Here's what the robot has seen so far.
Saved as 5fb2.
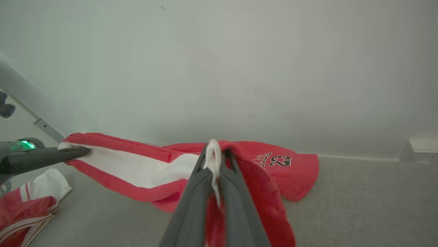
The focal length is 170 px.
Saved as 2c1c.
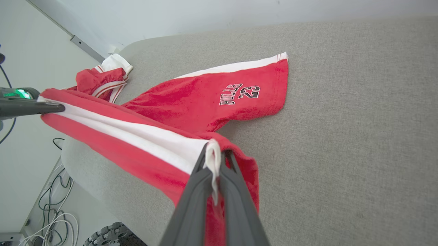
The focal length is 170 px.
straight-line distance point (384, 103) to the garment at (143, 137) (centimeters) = 29.0
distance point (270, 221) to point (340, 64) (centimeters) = 24.6
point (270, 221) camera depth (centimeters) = 21.1
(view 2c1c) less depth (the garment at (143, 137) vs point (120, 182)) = garment at (143, 137)
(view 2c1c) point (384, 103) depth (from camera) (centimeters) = 20.5
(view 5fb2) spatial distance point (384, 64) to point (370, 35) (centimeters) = 6.2
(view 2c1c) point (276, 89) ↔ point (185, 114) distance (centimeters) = 15.7
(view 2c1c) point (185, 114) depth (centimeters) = 30.4
